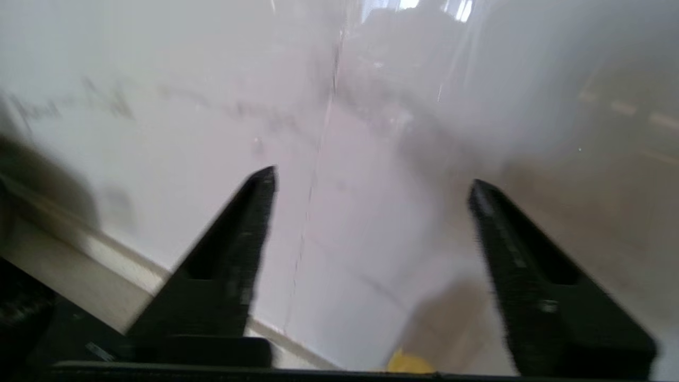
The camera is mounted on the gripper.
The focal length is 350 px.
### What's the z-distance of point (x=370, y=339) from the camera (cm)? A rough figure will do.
33 cm

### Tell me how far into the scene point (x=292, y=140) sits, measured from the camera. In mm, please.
260 mm

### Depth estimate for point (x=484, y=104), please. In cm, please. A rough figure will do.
19 cm

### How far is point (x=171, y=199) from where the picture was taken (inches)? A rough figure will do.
13 in

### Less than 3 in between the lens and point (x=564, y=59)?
No

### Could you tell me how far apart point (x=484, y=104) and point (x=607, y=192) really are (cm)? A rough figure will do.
8 cm

